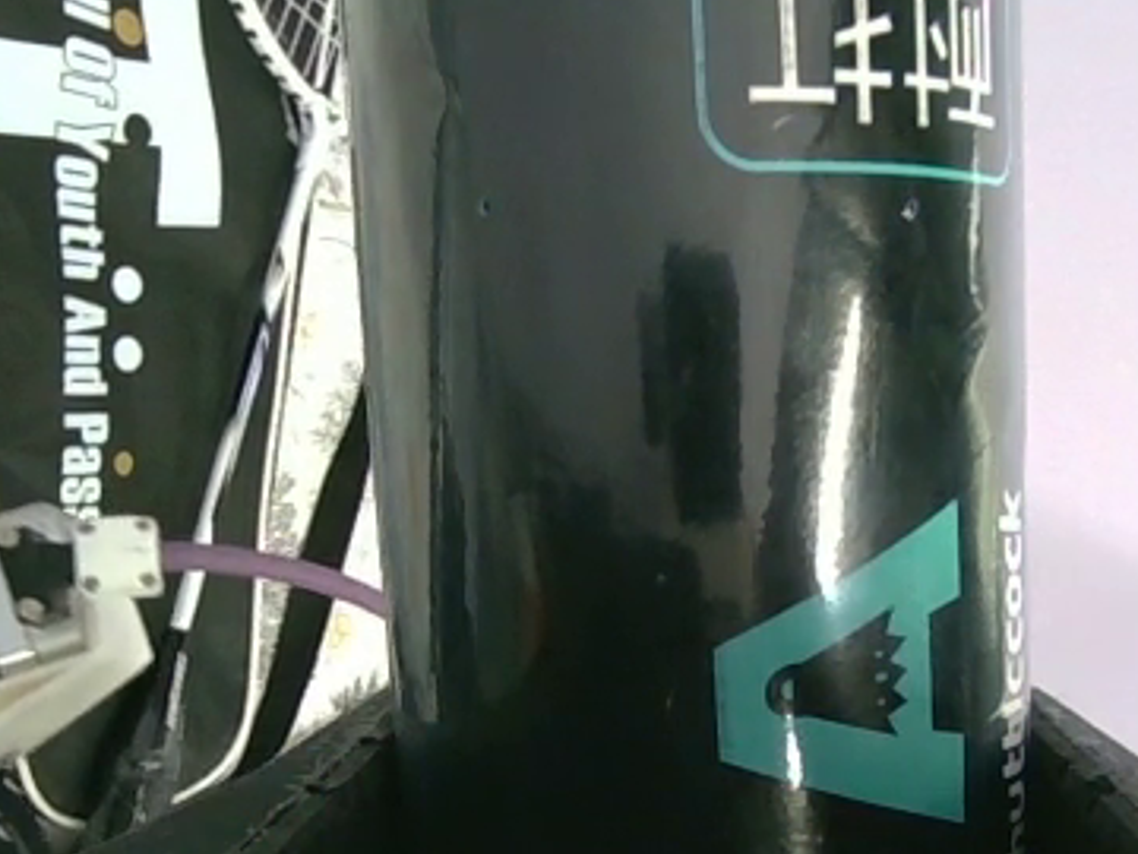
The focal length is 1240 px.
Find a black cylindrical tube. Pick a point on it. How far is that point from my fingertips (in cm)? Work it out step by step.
Where the fingertips would meet: at (718, 709), depth ≈ 14.9 cm
Black cylindrical tube: at (684, 77), depth ≈ 9.0 cm
Forward = object depth − fingertip depth = 9.0 − 14.9 = -5.9 cm
Right of the fingertips ≈ -0.2 cm
Down from the fingertips ≈ -5.4 cm
Distance = √(forward² + right² + down²) = √((-5.9)² + (-0.2)² + (-5.4)²) = 8.0 cm
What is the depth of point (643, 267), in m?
0.091
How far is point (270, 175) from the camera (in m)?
0.475
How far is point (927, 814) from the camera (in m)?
0.103
